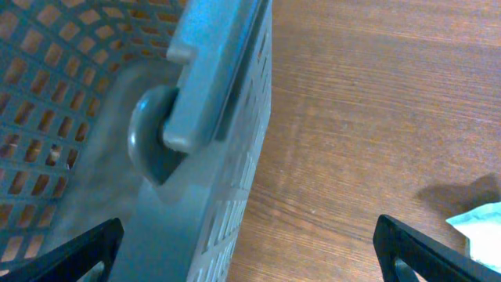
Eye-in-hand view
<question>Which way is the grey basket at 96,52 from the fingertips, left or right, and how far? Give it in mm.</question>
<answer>204 mm to the left</answer>
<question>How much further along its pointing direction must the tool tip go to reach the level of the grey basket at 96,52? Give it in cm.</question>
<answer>roughly 27.8 cm</answer>
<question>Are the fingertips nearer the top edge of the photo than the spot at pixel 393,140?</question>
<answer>no</answer>
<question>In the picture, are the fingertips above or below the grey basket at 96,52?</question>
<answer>below</answer>
